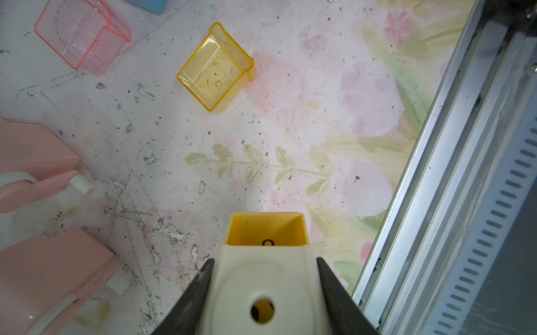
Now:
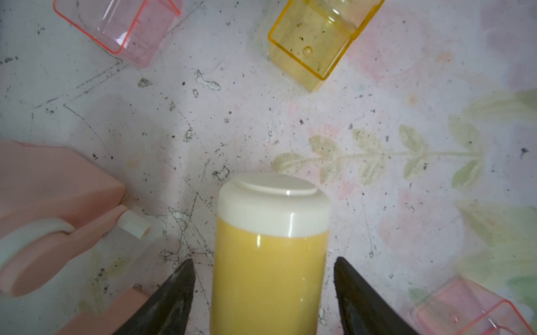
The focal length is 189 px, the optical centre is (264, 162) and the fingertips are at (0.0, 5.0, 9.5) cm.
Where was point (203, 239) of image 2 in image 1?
[133, 202]
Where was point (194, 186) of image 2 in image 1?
[130, 165]
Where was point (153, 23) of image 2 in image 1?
[110, 44]
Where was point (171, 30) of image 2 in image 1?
[123, 50]
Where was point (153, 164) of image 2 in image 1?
[102, 145]
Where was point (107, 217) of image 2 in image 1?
[63, 176]
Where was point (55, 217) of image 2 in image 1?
[24, 171]
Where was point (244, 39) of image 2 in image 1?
[175, 66]
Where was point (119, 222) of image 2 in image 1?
[71, 181]
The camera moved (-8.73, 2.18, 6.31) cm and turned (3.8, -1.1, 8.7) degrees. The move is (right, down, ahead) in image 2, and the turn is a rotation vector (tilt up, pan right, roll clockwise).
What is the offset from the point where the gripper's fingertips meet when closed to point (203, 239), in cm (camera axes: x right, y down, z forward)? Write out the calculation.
Same point in image 1: (133, 202)
Lens distortion: small
Without the rotation = (133, 202) rotated by (-3.8, 1.1, -8.7) degrees = (144, 234)
Disparity in x = 144 − 203 = -59 px
Pixels from centre = 144 − 264 = -120 px
Depth = (focal length × move right − pixels from centre × move ahead) / disparity = (189 × (-8.73) − (-120) × 6.31) / (-59) = (-1649.97 − (-757.2)) / (-59) = -892.77 / (-59) = 15.1 cm
Right of the camera ≈ -4.9 cm
Down from the camera ≈ 5.8 cm
Offset = (right, down, depth) − fingertips = (-4.9, 5.8, 15.1) − (0.0, 5.0, 9.5) = (-4.9, 0.8, 5.6) cm
Between the fingers? no
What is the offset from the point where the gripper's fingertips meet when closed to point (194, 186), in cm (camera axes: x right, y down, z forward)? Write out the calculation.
Same point in image 1: (130, 165)
Lens distortion: small
Without the rotation = (130, 165) rotated by (-3.8, 1.1, -8.7) degrees = (137, 197)
Disparity in x = 137 − 194 = -57 px
Pixels from centre = 137 − 264 = -127 px
Depth = (focal length × move right − pixels from centre × move ahead) / disparity = (189 × (-8.73) − (-127) × 6.31) / (-57) = (-1649.97 − (-801.37)) / (-57) = -848.6 / (-57) = 14.9 cm
Right of the camera = (x − centre x) × depth / focal length = (194 − 264) × 14.9 / 189 = -5.5 cm
Down from the camera = (y − centre y) × depth / focal length = (186 − 162) × 14.9 / 189 = 1.9 cm
Offset = (right, down, depth) − fingertips = (-5.5, 1.9, 14.9) − (0.0, 5.0, 9.5) = (-5.5, -3.1, 5.4) cm
Between the fingers? no
